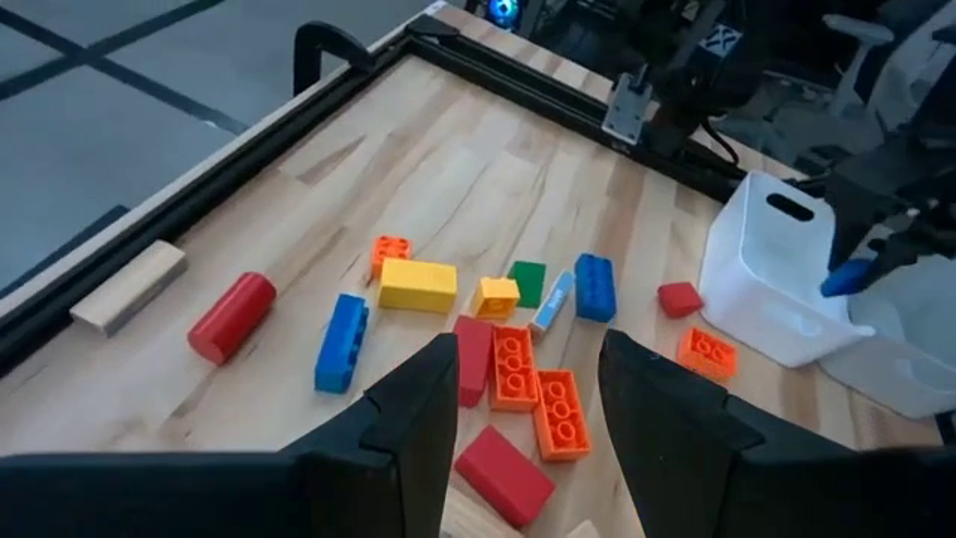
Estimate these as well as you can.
Which way should the gripper drift, right or left, to steer clear of the wooden block at (x=124, y=293)?
right
Suppose another picture is butted against this photo's left edge. Is the wooden block at (x=124, y=293) nearer that shared border than the opposite edge?
yes
Suppose the camera faces due south. Is the orange brick at (x=562, y=435) on the west or east side of the blue brick at (x=336, y=359)?
west
